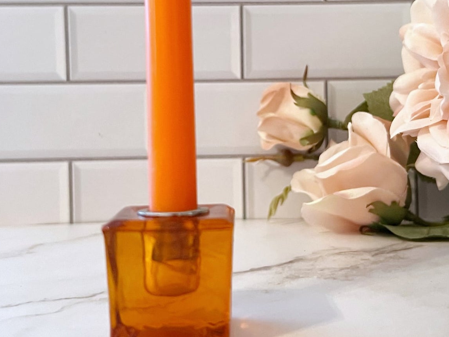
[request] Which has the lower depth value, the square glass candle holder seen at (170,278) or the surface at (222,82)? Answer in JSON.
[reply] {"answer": "square glass candle holder seen at (170,278)"}
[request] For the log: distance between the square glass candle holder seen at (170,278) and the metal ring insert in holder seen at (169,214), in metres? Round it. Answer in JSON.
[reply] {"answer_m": 0.03}
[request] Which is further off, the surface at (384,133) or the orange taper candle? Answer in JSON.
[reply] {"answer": "surface at (384,133)"}
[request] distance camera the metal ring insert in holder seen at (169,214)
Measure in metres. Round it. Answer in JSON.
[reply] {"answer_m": 0.37}
